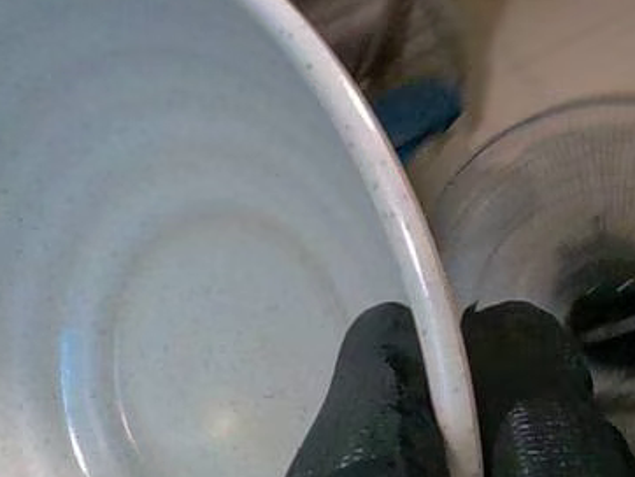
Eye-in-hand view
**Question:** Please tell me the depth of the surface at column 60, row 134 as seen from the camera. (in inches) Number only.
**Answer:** 5.6

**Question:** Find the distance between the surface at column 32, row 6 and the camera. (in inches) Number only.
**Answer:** 4.7

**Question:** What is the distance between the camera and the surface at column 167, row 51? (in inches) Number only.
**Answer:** 4.7

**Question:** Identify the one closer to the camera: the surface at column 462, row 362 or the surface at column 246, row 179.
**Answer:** surface at column 462, row 362

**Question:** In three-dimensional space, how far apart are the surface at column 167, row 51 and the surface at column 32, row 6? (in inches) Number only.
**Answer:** 0.9

